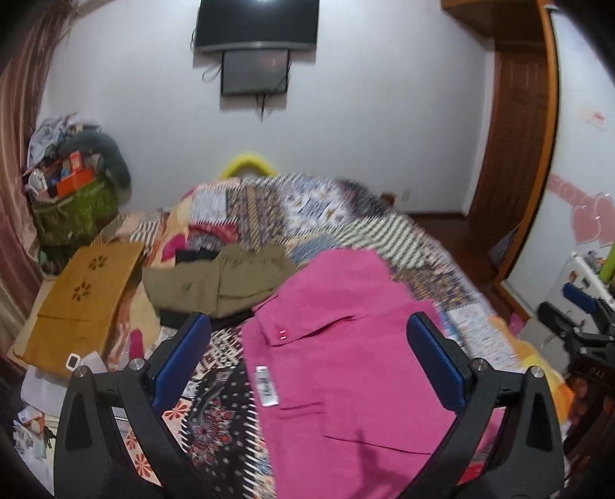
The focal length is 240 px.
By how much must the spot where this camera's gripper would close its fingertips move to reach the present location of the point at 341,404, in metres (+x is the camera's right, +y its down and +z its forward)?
(0.037, 0.138, 0.086)

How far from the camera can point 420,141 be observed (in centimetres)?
162.4

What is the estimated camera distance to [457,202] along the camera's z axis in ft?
6.851

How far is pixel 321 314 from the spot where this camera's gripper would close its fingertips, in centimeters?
22.9

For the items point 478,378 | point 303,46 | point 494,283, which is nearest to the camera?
point 478,378

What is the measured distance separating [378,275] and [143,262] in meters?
0.718

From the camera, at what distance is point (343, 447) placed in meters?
0.167

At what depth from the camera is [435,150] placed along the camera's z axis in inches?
66.78

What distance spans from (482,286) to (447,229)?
0.812 meters

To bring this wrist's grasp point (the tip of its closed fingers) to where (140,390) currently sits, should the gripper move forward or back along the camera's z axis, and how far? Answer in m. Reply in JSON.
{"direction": "back", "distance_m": 0.080}

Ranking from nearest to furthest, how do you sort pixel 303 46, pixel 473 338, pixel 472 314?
pixel 473 338 < pixel 472 314 < pixel 303 46

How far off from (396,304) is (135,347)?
489 mm

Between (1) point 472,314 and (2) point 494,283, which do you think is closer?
(1) point 472,314

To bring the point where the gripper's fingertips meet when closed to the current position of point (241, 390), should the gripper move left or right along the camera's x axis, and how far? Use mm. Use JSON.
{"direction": "left", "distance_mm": 86}

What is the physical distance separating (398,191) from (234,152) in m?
1.326

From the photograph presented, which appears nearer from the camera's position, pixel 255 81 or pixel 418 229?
pixel 418 229

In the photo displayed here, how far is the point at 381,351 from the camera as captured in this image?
0.298m

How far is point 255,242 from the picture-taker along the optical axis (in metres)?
0.690

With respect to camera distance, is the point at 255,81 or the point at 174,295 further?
the point at 255,81

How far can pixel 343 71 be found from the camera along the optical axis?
48.29 inches

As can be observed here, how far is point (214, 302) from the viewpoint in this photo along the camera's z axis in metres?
0.446

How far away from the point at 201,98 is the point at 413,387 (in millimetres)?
1617

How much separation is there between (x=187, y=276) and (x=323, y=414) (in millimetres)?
419

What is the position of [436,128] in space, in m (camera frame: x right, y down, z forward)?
(1.058, -0.994, 1.579)

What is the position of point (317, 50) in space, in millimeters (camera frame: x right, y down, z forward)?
(56, -1250, 1110)

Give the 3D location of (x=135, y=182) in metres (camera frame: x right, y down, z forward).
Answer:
(-1.203, -0.454, 1.277)

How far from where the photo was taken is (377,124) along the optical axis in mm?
1485
